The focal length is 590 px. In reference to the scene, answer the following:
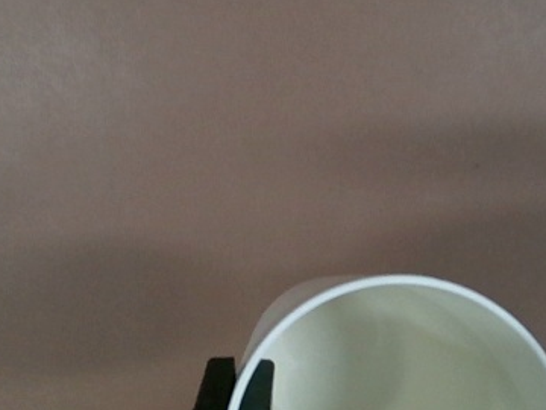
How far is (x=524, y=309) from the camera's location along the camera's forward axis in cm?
33.6

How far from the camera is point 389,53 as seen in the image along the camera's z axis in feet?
1.012

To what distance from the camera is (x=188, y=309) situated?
1.073 feet

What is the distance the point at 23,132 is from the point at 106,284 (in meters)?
0.092

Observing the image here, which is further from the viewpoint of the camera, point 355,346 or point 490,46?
point 490,46

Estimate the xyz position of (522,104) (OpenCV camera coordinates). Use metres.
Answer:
(0.135, -0.055, 0.316)

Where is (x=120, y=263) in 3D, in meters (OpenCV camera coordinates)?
(-0.083, 0.032, 0.321)

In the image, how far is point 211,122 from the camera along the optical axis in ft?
1.018

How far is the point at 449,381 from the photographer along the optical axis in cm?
19.2

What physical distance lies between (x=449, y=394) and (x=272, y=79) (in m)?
0.182

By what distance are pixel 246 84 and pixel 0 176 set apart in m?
0.139

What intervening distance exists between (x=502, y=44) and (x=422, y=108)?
5.4cm

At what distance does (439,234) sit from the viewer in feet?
1.071

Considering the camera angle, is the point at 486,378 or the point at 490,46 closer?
the point at 486,378

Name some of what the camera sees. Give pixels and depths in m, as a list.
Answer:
- cup wall (436, 383): 0.196 m

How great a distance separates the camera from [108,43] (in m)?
0.301

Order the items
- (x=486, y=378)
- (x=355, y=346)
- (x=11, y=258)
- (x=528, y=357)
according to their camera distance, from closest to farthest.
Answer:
(x=528, y=357) → (x=486, y=378) → (x=355, y=346) → (x=11, y=258)

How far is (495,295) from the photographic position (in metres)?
0.334
